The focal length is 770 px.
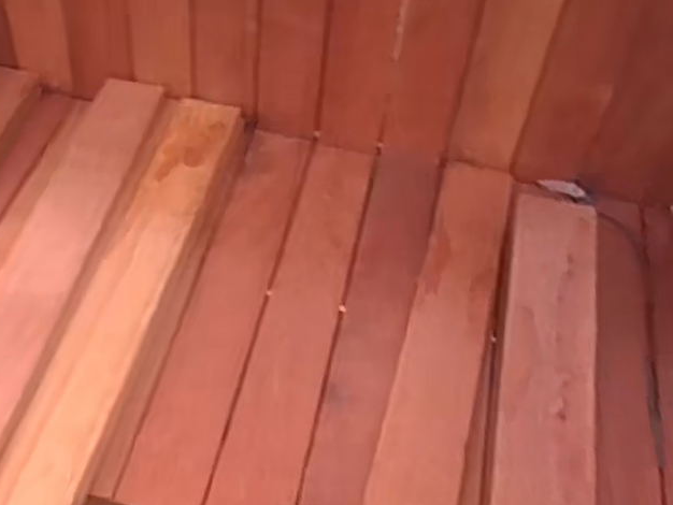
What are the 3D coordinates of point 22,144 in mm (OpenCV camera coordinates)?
(-320, -110, 761)

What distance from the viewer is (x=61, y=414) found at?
56.4 cm

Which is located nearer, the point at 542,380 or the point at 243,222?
the point at 542,380

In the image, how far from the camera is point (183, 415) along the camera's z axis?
0.60m

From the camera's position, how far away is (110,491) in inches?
21.98

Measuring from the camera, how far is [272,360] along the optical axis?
64.1cm

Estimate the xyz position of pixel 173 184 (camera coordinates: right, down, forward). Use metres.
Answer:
(-0.155, -0.065, 0.720)

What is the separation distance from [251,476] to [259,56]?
0.41 meters

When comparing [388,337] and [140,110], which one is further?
[140,110]

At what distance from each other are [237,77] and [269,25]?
0.232ft

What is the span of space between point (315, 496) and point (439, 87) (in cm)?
40.4

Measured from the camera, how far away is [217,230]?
711 mm

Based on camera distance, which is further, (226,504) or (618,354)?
(618,354)

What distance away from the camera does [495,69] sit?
2.400ft

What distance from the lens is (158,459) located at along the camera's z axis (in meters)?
0.57

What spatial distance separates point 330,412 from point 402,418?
2.25 inches

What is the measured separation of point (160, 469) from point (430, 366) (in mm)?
233

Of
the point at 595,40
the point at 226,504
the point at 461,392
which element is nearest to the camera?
the point at 226,504

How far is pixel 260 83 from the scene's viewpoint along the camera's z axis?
30.71 inches

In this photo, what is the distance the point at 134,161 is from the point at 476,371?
0.37 meters

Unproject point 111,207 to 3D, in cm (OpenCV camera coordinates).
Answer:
(-20.5, -4.1, 68.6)

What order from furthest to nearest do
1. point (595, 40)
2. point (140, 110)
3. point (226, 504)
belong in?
point (140, 110), point (595, 40), point (226, 504)

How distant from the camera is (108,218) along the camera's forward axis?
2.220ft
